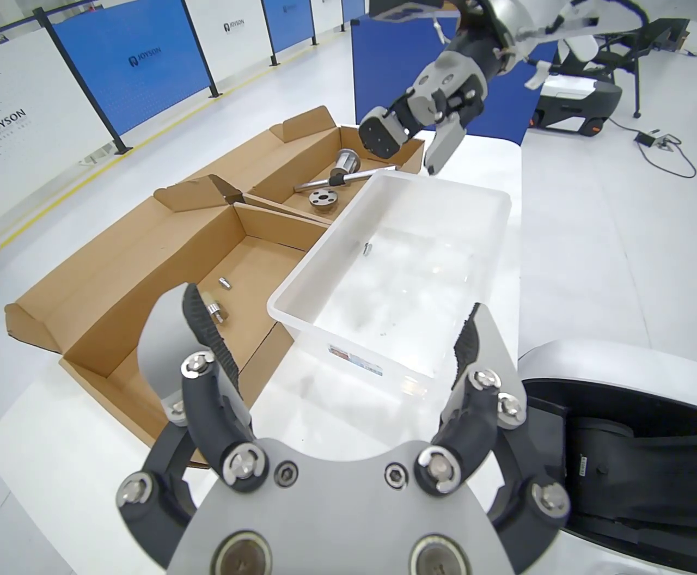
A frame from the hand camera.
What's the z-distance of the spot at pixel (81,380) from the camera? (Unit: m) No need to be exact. 0.26 m from the camera.
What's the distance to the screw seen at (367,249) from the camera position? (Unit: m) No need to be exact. 0.43 m or so.
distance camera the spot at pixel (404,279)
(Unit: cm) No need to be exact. It's about 39 cm away.
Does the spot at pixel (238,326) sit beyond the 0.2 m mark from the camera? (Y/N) Y
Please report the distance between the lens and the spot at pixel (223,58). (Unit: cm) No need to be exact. That's 294 cm.
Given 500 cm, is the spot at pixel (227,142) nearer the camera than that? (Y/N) Y
